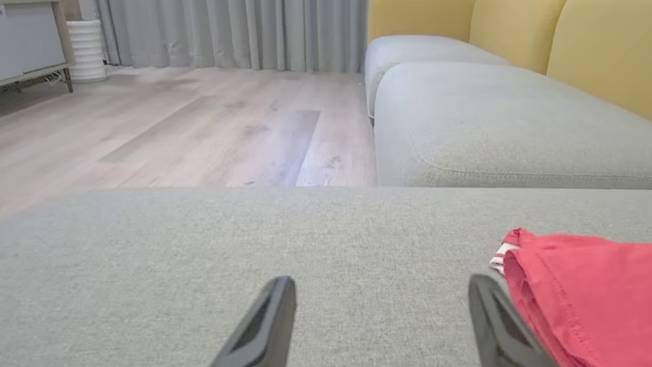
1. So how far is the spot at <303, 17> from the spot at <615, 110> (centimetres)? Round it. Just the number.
301
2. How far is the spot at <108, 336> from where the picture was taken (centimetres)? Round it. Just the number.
25
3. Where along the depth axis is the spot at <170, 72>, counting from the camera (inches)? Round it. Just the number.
137
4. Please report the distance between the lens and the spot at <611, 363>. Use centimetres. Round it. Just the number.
17
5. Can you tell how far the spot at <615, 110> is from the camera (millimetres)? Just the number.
912
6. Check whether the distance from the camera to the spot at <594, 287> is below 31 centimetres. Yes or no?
Yes.
